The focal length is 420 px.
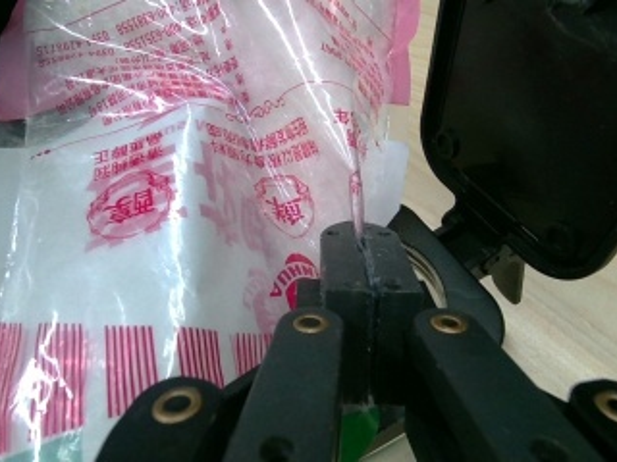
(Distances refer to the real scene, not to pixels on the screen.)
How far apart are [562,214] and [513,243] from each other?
0.020 meters

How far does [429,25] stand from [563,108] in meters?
0.332

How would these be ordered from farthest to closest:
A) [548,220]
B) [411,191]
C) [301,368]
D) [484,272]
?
[411,191] → [484,272] → [548,220] → [301,368]

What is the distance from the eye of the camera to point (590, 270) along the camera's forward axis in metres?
0.101

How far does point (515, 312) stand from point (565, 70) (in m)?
0.140

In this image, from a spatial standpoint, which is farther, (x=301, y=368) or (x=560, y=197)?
(x=560, y=197)

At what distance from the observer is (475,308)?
0.368 feet

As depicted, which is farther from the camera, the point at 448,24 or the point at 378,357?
the point at 448,24

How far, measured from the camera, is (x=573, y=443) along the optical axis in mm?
47

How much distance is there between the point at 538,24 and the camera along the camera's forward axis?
0.305ft

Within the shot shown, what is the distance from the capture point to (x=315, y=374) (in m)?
0.060

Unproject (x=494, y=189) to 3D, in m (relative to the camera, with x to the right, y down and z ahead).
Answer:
(0.057, -0.013, 0.126)

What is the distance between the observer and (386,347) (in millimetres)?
79

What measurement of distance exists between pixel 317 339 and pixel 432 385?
0.063ft

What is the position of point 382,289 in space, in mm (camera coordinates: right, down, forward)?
(14, 11, 78)

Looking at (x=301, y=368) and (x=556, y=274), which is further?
(x=556, y=274)

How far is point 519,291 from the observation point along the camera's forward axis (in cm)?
17.1

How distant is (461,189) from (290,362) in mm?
98

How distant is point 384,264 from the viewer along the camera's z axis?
8.7 cm

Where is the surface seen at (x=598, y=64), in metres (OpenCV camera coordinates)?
(0.059, -0.034, 0.083)

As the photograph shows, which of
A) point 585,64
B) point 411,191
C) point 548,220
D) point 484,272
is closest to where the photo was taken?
point 585,64

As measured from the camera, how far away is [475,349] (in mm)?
64
